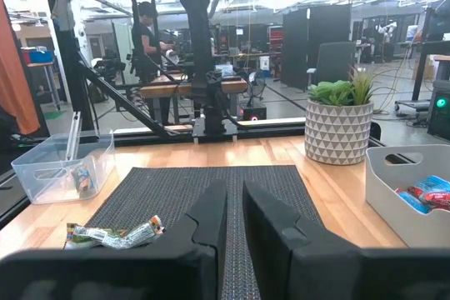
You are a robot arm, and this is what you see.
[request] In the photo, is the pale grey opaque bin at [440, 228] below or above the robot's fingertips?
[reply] below
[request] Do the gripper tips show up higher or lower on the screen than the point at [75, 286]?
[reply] higher
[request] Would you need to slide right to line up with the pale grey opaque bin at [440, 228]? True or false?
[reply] true
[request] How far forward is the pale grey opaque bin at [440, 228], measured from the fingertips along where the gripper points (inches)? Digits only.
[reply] 5.3
